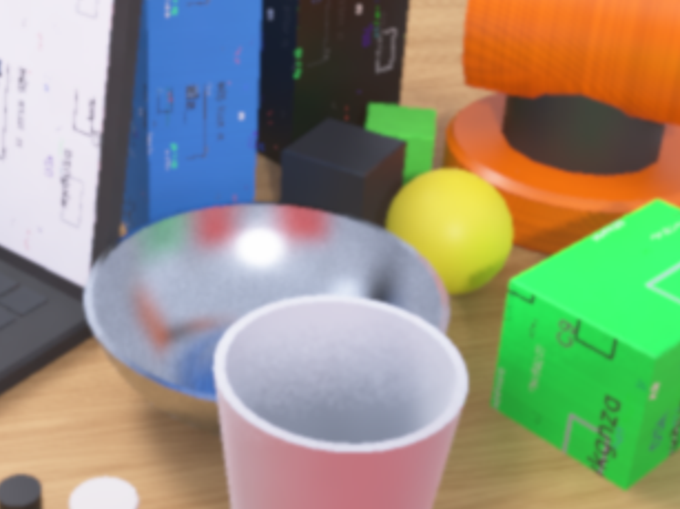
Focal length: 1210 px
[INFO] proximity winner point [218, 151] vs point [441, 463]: point [441, 463]
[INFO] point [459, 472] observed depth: 18.8 in
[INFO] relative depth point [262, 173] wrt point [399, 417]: 10.4 in
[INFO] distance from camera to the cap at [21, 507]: 16.5 in
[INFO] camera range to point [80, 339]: 20.5 in
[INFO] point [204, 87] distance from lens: 20.7 in
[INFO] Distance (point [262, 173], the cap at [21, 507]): 11.5 in
